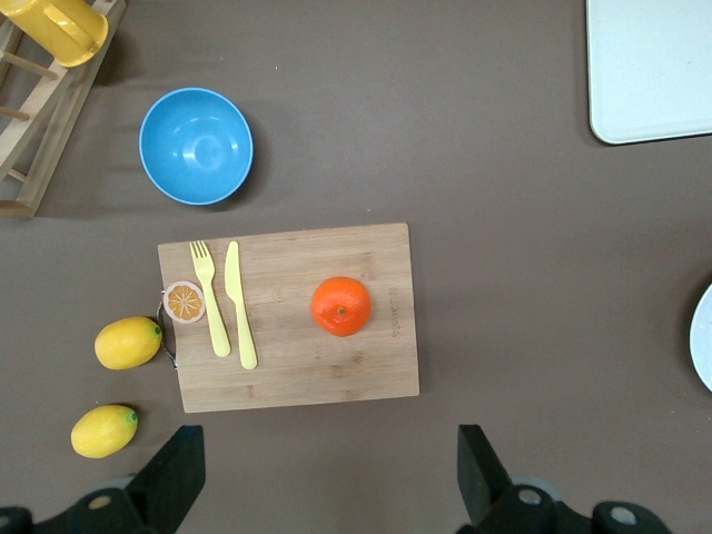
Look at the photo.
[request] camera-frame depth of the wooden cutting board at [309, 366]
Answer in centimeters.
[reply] 58.9 cm
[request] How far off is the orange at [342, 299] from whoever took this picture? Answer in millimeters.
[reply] 520 mm
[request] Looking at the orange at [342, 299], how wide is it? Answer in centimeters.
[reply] 7.4 cm
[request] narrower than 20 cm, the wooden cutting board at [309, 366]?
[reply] no
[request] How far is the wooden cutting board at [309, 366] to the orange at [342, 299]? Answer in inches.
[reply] 5.0 in
